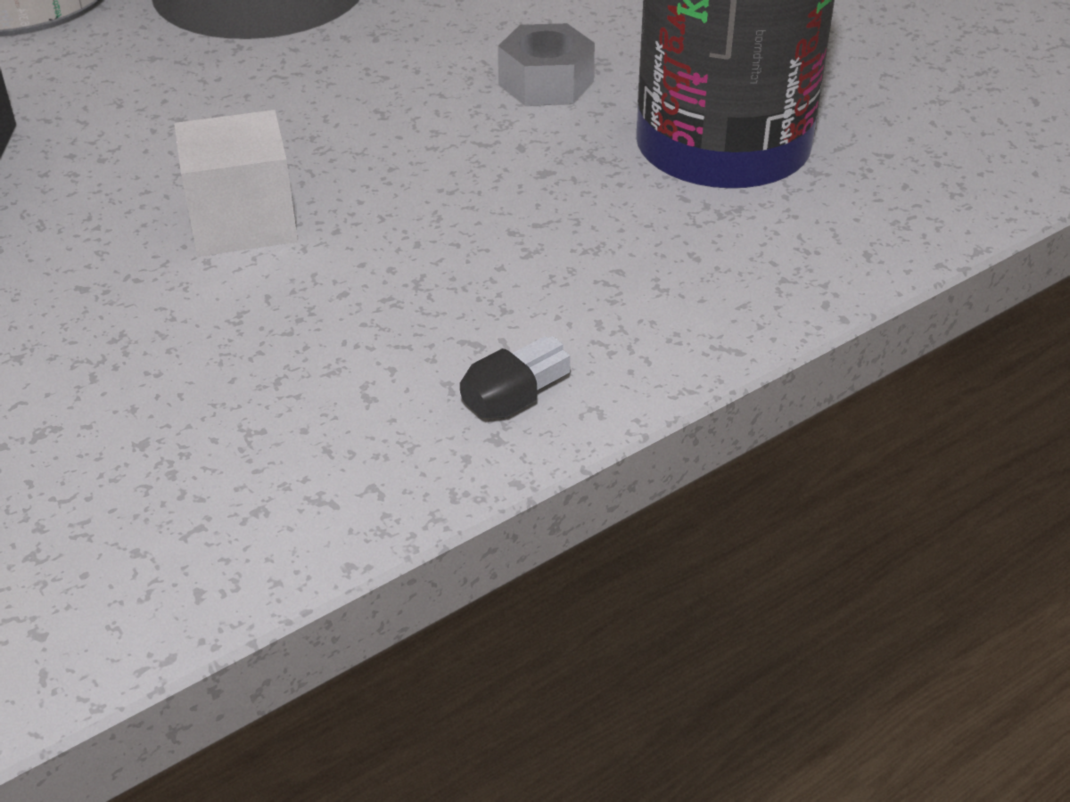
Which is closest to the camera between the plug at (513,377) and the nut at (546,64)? The plug
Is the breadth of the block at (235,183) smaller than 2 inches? Yes
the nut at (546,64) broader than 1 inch Yes
